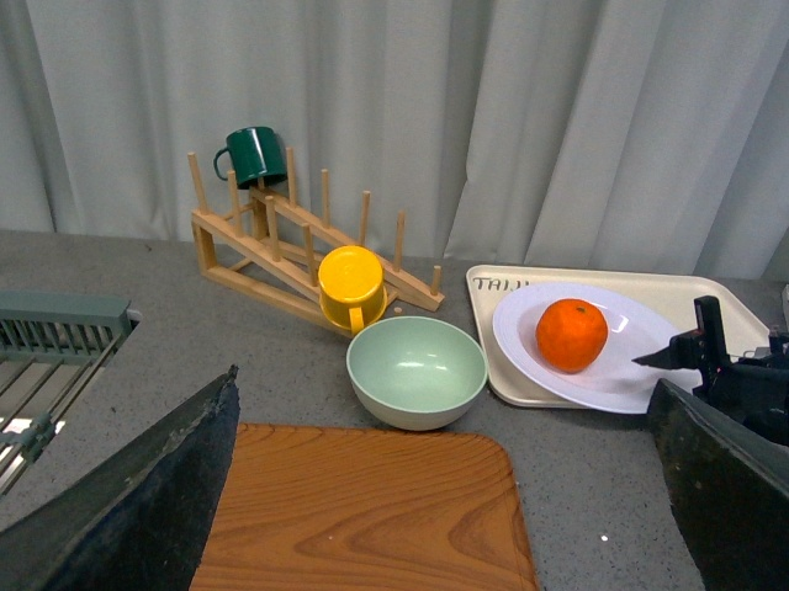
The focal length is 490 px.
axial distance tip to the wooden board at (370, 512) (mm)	175
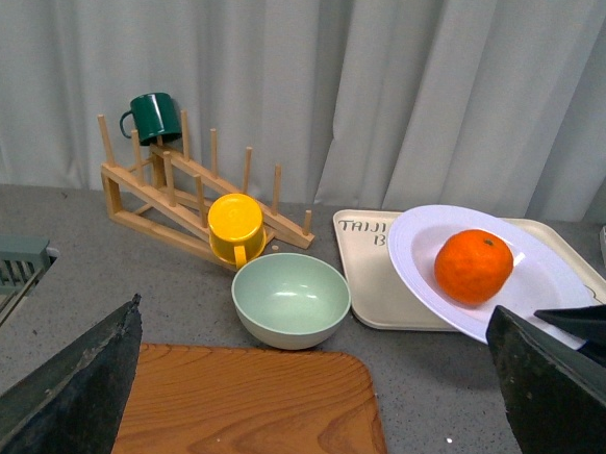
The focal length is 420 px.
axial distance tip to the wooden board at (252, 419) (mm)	175
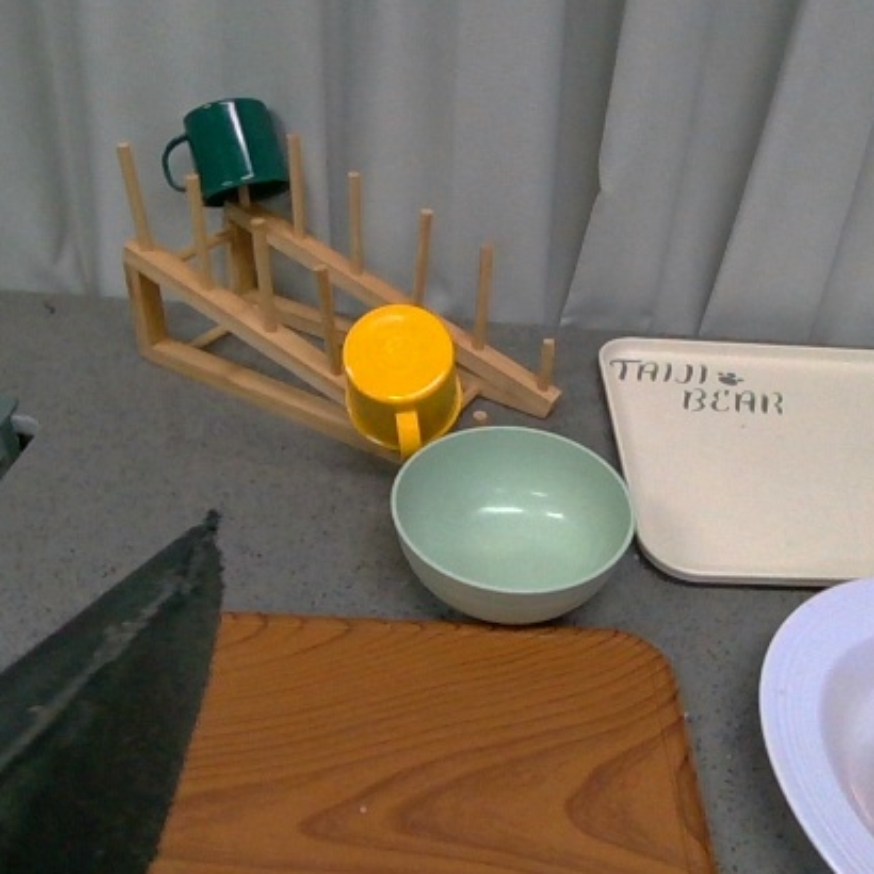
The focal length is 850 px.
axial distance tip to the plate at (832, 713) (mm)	207
